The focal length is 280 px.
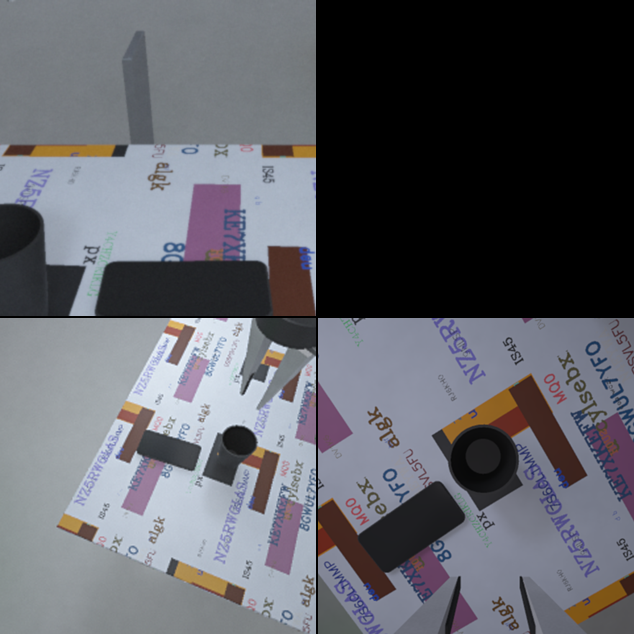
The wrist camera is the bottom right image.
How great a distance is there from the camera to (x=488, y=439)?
38.8 cm

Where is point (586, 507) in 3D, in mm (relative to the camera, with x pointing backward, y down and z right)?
(-401, 47, 162)

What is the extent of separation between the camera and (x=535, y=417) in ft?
1.27

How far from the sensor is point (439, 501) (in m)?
0.40

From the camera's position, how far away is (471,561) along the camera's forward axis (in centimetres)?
41.5

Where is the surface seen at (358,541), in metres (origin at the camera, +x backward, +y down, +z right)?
(-0.415, 0.097, -0.174)

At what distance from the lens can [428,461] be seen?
398 mm

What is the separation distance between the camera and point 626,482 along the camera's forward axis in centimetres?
39.5

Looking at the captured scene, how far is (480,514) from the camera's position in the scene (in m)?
0.41

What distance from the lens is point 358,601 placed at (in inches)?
16.78

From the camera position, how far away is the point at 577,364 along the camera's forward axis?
37.7 centimetres
